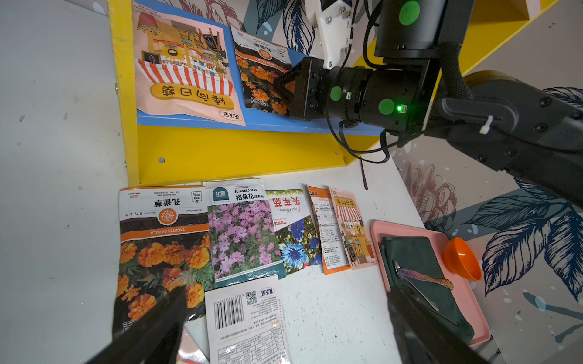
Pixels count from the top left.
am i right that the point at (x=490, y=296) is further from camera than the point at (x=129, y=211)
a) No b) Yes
b
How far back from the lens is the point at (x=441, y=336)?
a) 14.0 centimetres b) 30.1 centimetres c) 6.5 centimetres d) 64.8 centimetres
c
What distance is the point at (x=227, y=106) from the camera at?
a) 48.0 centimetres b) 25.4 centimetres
b
